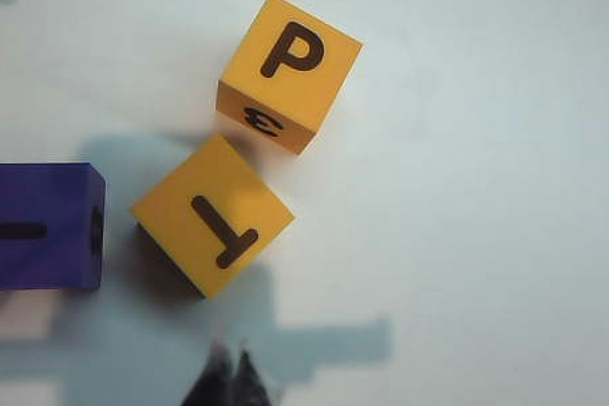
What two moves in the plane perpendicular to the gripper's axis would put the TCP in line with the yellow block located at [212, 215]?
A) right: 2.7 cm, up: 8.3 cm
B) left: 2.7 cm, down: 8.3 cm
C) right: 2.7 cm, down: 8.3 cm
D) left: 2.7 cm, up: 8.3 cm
B) left: 2.7 cm, down: 8.3 cm
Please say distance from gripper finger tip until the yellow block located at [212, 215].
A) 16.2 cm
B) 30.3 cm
A) 16.2 cm
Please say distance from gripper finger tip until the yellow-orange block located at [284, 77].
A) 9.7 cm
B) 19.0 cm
B) 19.0 cm
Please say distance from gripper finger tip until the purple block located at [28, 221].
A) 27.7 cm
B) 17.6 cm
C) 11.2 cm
B) 17.6 cm
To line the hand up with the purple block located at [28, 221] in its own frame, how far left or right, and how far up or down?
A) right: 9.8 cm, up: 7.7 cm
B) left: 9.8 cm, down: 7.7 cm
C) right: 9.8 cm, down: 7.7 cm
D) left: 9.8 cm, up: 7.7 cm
B) left: 9.8 cm, down: 7.7 cm
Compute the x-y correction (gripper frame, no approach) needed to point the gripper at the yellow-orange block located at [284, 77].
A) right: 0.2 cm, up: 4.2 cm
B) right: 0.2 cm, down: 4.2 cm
B) right: 0.2 cm, down: 4.2 cm
